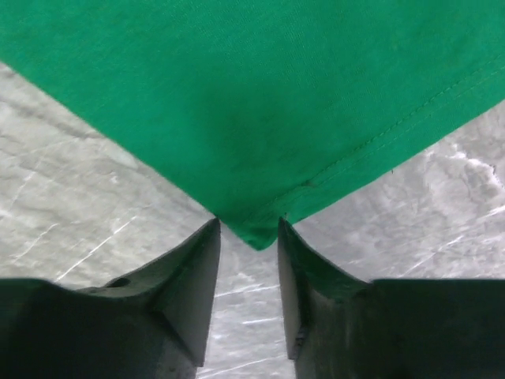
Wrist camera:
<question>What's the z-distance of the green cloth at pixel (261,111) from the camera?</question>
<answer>roughly 0.118 m</answer>
